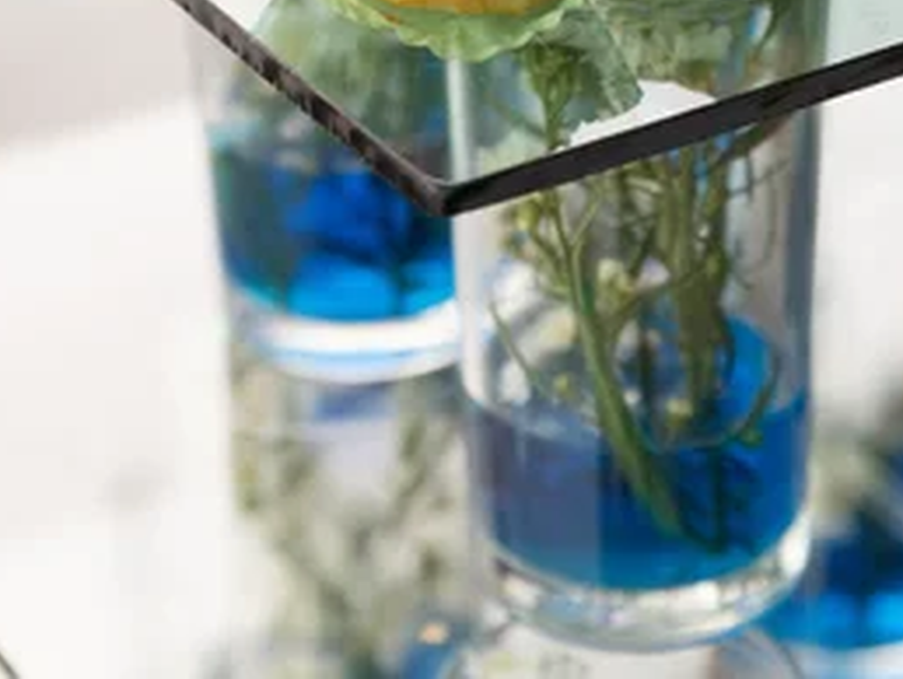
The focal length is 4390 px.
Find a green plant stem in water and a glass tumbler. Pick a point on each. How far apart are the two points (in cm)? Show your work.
Green plant stem in water: pixel (635, 295), depth ≈ 82.7 cm
Glass tumbler: pixel (649, 323), depth ≈ 83.2 cm
Difference in the image plane ≈ 0.6 cm
Depth difference = 83.2 - 82.7 = 0.5 cm
Total distance = sqrt(difference in the image plane^2 + depth difference^2) = sqrt(0.6^2 + 0.5^2) = 0.8 cm
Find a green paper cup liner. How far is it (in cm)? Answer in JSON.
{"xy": [428, 19], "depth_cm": 78.4}
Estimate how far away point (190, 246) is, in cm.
103.1
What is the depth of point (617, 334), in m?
0.83
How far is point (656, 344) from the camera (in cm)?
83.5
